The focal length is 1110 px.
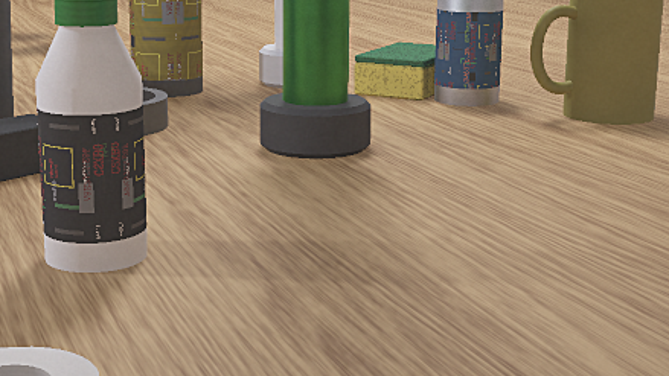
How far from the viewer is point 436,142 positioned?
2.717 feet

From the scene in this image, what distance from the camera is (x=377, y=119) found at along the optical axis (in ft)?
2.98

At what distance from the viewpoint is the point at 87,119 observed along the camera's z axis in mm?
523

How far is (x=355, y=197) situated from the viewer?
68.0cm

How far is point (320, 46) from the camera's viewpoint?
0.77m

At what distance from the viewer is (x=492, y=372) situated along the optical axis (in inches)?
17.25

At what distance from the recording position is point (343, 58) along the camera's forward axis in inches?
30.71

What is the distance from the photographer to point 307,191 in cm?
69.3

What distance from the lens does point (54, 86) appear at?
0.52 metres
